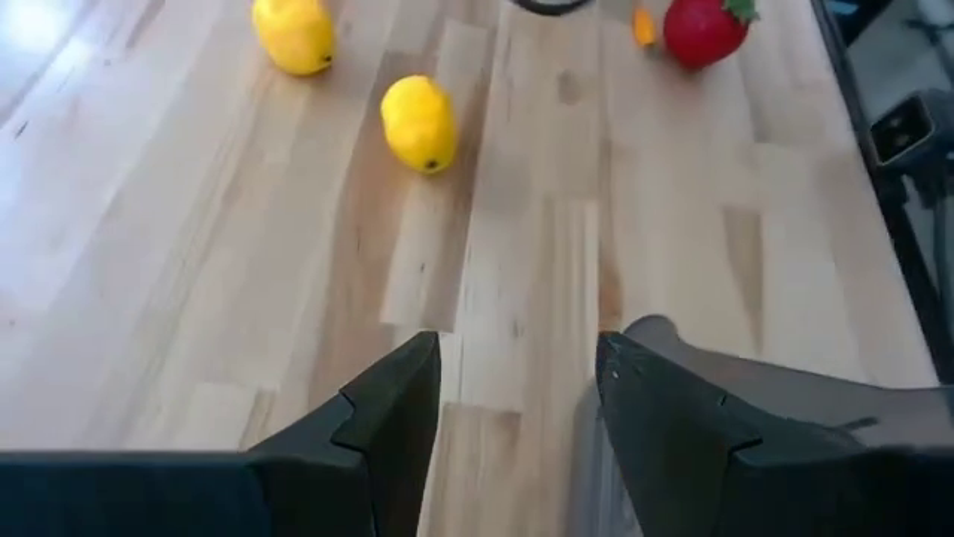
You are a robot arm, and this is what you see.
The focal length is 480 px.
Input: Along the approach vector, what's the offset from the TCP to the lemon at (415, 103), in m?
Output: ~0.222 m.
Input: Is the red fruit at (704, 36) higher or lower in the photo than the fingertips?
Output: Higher.
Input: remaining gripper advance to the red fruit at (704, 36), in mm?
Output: ~327 mm.
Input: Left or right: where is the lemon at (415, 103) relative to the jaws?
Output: Left.
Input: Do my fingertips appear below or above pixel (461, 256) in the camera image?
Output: Below.
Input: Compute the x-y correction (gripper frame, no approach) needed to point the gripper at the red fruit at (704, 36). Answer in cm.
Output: 16.7 cm right, 10.2 cm up.
